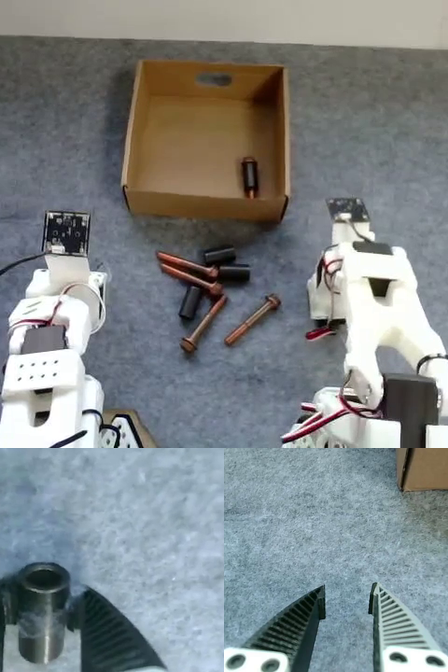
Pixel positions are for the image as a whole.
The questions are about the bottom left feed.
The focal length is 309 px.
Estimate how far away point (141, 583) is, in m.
0.122
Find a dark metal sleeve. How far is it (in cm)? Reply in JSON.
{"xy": [43, 620], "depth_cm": 10.9}
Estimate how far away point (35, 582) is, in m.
0.110
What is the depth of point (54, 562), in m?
0.118
